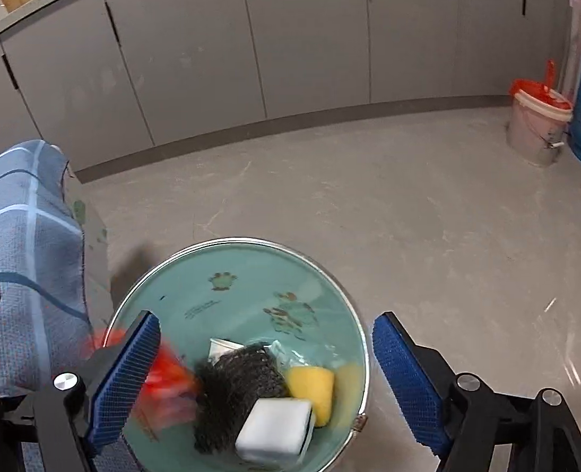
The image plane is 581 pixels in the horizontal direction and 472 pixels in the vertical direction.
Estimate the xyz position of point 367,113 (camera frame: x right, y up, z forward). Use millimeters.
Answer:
(311, 482, 1218)

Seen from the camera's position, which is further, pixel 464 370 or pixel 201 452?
pixel 464 370

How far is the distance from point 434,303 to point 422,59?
939mm

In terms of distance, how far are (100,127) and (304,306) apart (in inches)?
42.50

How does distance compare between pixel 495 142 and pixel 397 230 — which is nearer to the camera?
pixel 397 230

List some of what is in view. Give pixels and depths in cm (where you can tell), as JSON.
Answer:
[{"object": "pink bucket", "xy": [537, 122]}, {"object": "black scourer", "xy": [235, 387]}, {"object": "yellow sponge", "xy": [312, 390], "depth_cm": 31.8}, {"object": "blurred red-orange wrapper", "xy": [168, 387], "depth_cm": 25.2}, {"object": "teal basin", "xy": [253, 276], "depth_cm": 32.1}, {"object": "white sponge", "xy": [275, 432]}]

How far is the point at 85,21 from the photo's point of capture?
71.7 cm

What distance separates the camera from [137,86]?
3.079 ft

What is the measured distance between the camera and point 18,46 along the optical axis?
2.217 feet

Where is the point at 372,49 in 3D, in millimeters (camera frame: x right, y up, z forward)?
(308, 666, 1020)

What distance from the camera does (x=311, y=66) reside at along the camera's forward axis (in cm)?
103.2

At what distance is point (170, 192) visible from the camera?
3.441 feet

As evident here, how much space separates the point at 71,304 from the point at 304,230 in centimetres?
69.0

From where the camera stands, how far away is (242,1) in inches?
32.38

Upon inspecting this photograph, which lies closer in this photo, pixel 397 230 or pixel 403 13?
pixel 397 230

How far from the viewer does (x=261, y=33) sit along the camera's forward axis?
0.914 metres

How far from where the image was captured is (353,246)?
82.5 centimetres

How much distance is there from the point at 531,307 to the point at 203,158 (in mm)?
1153
